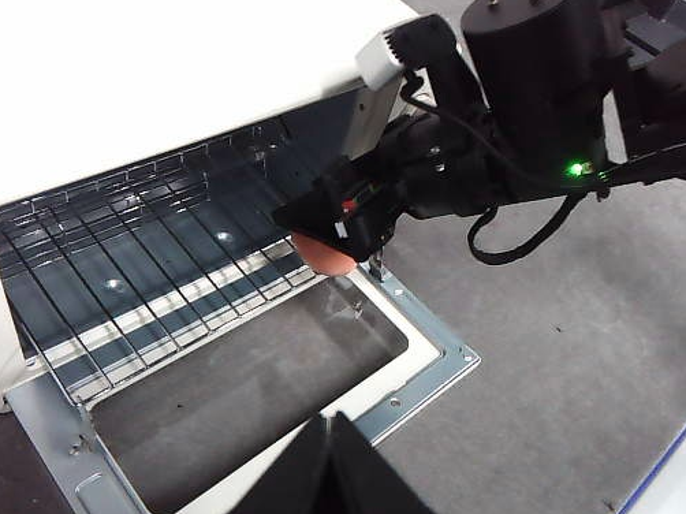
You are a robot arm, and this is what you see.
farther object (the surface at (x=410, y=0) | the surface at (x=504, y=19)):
the surface at (x=410, y=0)
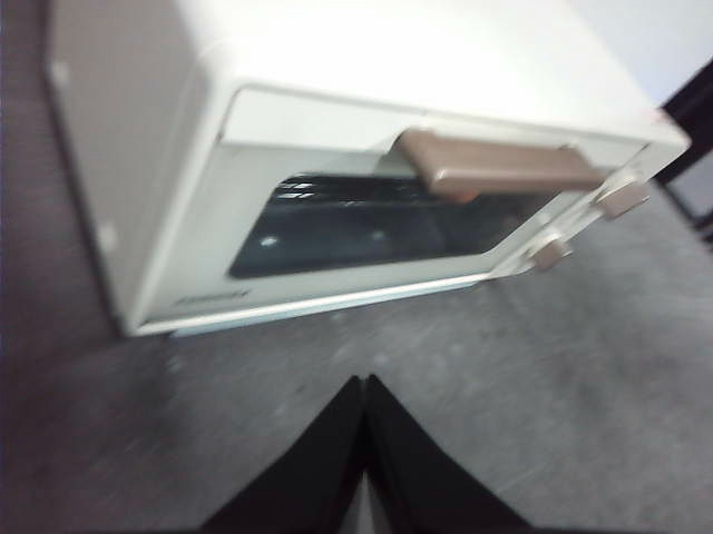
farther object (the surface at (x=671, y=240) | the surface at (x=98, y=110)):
the surface at (x=671, y=240)
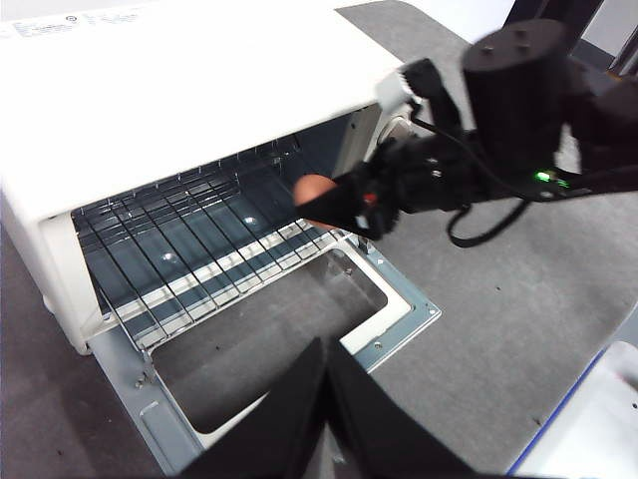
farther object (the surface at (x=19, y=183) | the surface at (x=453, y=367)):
the surface at (x=453, y=367)
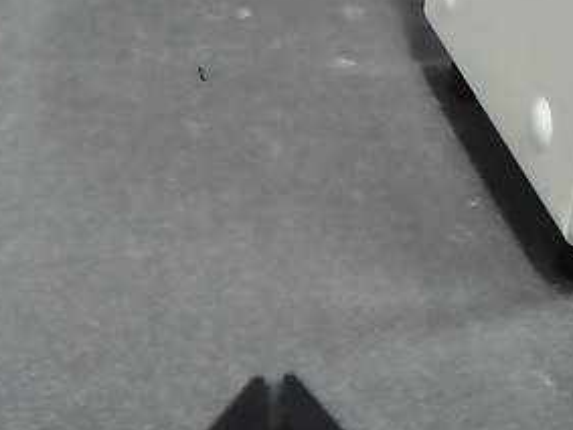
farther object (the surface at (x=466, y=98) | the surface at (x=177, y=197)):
the surface at (x=466, y=98)
